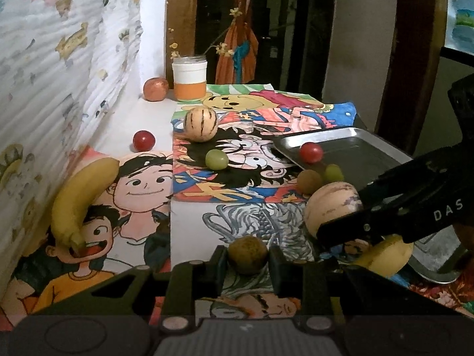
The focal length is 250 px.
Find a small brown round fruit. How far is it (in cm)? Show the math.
Position in the image: (248, 250)
Endpoints: (239, 237), (257, 273)
Size in the image = sqrt((257 - 239)^2 + (273 - 237)^2) = 40 px
Physical size: about 2.4 cm
Depth = focal length * physical size / size in the image = 250 * 2.4 / 40 = 15.0 cm
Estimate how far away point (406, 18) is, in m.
0.665
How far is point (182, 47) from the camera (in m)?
0.529
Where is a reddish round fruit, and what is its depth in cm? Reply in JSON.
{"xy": [155, 89], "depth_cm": 51.1}
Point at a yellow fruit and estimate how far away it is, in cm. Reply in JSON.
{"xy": [387, 256], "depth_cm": 14.8}
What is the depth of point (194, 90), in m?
0.528
